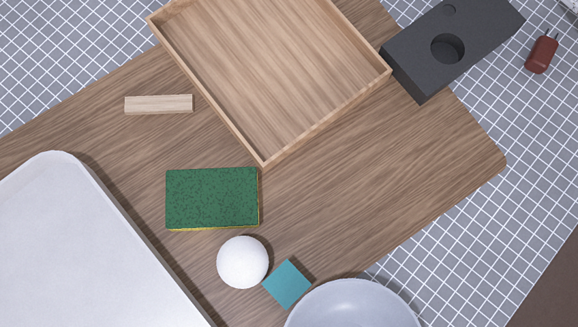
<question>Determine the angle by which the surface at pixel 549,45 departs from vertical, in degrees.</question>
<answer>roughly 90°</answer>
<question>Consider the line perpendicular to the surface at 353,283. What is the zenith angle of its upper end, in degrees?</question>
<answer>roughly 74°</answer>
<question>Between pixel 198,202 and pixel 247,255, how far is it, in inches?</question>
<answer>roughly 3.5 inches</answer>
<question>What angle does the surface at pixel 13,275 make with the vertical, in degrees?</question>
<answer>roughly 90°</answer>
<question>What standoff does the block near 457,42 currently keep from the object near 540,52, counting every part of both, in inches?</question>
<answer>roughly 1.0 inches</answer>
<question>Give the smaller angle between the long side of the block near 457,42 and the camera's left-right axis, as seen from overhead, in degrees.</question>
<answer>roughly 38°</answer>
